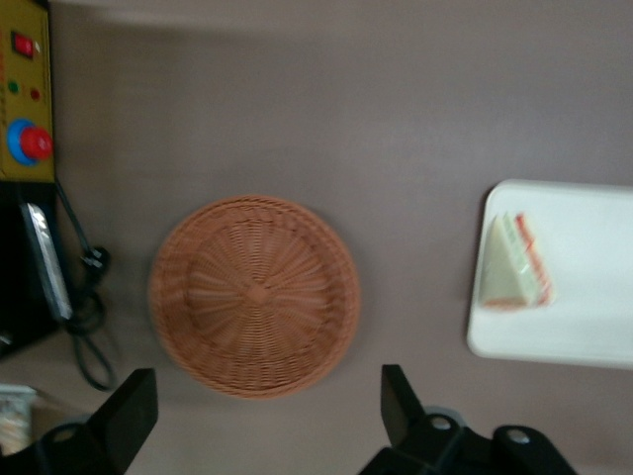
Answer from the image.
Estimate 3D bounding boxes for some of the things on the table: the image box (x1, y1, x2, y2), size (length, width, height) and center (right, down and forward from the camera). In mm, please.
1. brown wicker basket: [149, 196, 360, 399]; [285, 284, 57]; [-85, 86, 563] mm

